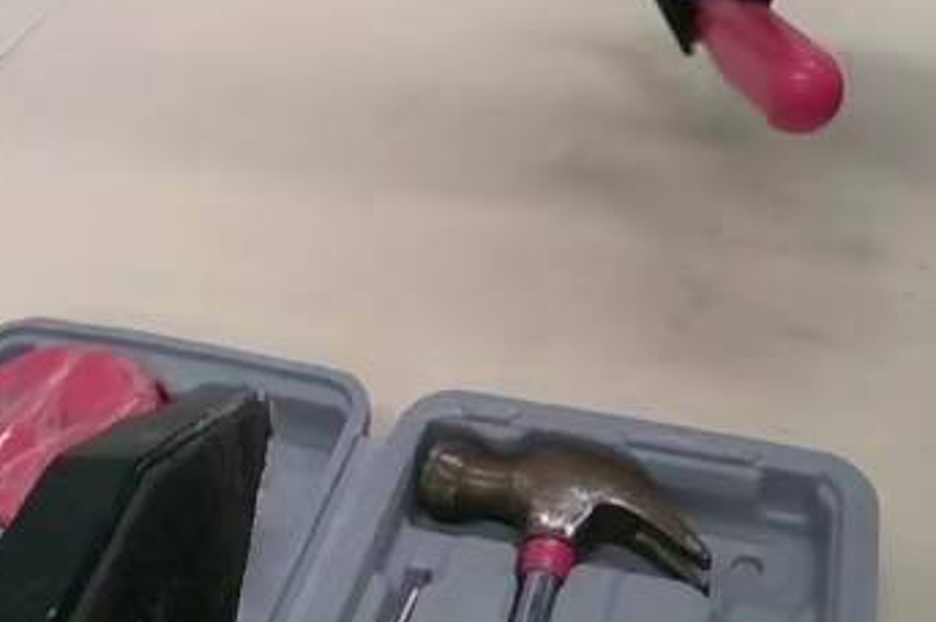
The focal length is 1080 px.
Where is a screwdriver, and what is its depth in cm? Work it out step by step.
Location: (765, 58)
Edges: (734, 87), (793, 27)
Apparent span = √((793 − 734)² + (87 − 27)²) = 84 px
Actual span ≈ 2.4 cm
Distance = focal length × actual span ÷ apparent span = 1080 × 2.4 ÷ 84 = 30.9 cm
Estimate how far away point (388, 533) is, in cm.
25.1
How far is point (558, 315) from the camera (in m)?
0.33
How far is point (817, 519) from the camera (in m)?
0.26
